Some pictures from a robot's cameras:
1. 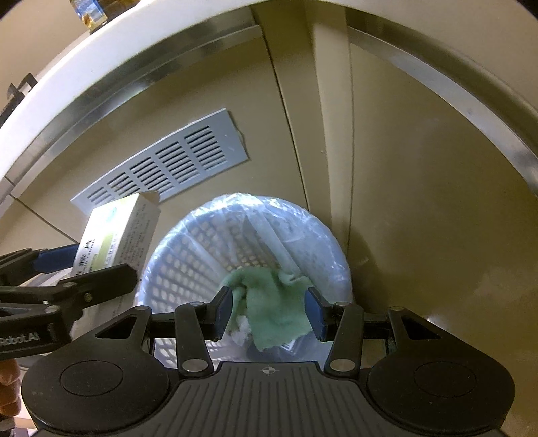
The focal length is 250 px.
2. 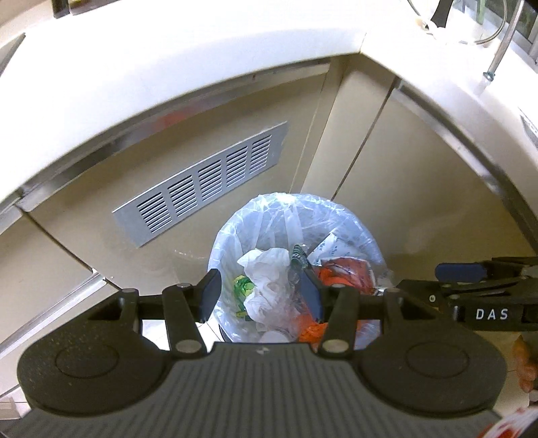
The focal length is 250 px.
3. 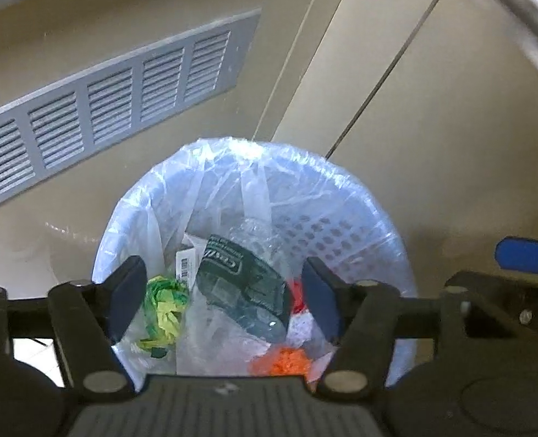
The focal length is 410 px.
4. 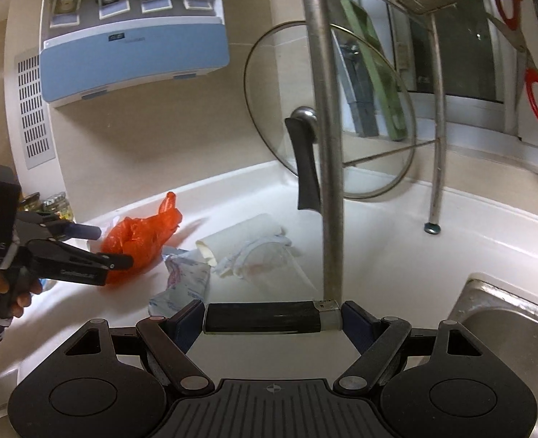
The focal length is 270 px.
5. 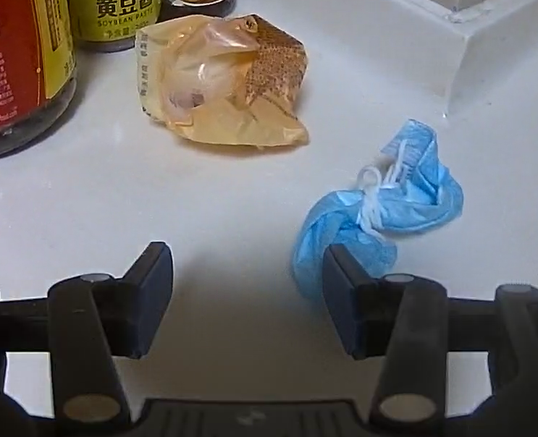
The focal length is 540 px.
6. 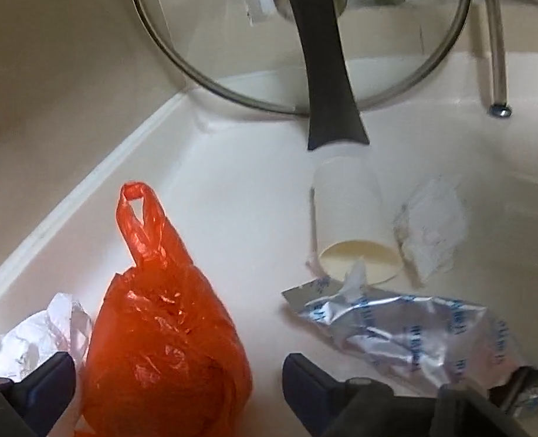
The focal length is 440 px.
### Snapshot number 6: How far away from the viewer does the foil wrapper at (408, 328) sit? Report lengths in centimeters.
18.7

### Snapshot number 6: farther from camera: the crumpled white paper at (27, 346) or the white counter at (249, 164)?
white counter

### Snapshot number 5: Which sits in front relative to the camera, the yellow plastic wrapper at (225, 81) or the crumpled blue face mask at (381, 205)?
crumpled blue face mask

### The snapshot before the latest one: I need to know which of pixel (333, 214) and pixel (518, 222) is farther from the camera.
pixel (518, 222)

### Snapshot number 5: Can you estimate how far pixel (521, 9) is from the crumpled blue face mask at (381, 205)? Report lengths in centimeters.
20.0

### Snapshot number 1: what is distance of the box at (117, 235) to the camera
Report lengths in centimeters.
15.3

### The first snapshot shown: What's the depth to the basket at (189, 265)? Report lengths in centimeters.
32.8

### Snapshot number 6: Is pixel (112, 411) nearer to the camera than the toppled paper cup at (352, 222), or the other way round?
pixel (112, 411)

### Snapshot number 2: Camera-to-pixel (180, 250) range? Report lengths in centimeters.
35.8

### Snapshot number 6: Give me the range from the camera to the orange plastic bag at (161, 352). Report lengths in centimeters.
14.0

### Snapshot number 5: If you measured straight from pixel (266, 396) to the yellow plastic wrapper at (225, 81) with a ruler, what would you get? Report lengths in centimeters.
14.4

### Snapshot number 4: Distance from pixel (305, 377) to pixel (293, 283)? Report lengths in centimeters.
11.9

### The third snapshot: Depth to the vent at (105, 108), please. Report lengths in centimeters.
23.3

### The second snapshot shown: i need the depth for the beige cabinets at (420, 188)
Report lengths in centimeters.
30.4

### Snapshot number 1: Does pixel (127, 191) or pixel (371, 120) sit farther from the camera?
pixel (127, 191)

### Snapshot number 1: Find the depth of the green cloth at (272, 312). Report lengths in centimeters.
36.3

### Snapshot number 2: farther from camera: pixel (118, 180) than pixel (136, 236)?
nope

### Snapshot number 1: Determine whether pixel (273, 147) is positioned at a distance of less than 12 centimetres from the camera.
nope

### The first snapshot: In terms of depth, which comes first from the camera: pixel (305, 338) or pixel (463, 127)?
pixel (463, 127)

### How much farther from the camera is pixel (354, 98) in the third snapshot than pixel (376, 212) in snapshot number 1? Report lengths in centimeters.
12.1

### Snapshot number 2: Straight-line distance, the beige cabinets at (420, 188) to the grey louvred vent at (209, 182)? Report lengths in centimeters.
28.8

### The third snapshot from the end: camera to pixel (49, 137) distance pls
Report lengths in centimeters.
46.2

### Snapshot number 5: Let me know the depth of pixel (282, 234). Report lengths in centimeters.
24.0

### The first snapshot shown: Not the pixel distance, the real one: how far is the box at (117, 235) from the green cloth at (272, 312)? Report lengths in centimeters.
26.6

